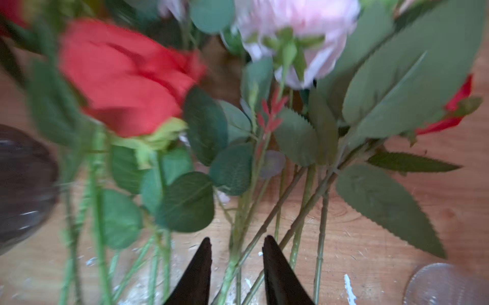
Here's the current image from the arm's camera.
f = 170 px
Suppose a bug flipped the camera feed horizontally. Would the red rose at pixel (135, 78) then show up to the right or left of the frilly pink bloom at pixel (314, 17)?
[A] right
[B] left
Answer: A
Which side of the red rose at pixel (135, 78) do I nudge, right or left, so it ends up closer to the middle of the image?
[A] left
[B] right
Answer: A
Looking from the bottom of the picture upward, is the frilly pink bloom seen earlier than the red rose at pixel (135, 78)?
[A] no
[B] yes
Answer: A
